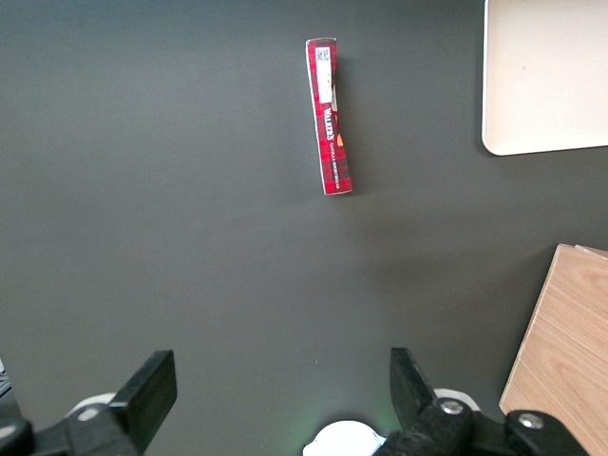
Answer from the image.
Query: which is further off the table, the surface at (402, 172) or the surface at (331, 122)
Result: The surface at (331, 122).
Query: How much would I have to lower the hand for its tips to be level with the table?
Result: Approx. 0.499 m.
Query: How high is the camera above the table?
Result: Approx. 0.644 m.
